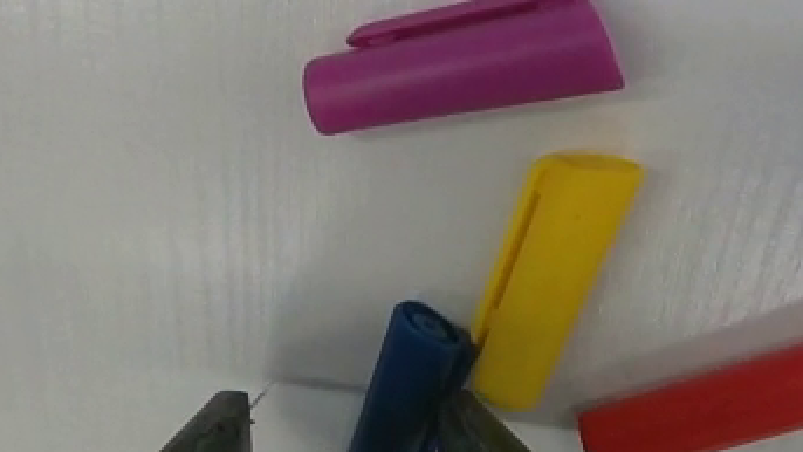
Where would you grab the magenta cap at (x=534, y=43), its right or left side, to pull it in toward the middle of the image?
left
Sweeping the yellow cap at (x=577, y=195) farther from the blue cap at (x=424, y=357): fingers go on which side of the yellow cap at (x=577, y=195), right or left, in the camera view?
left
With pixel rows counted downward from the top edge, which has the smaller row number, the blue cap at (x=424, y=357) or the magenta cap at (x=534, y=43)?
the magenta cap
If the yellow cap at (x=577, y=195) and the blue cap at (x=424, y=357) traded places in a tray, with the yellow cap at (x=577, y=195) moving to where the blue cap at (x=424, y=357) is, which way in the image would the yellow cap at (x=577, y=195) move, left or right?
left
